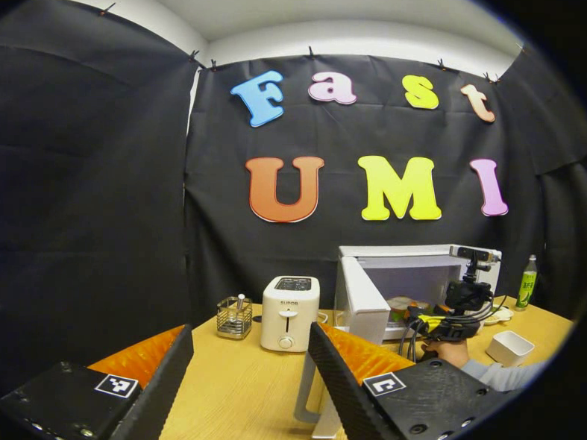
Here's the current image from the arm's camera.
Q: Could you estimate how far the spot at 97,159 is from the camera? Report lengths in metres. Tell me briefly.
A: 0.576 m, roughly.
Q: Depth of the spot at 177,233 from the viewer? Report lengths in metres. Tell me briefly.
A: About 0.916 m from the camera.
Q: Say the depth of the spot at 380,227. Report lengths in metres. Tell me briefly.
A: Looks like 0.859 m.
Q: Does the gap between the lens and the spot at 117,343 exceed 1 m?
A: no
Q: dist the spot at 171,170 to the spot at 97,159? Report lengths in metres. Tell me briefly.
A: Around 0.350 m.
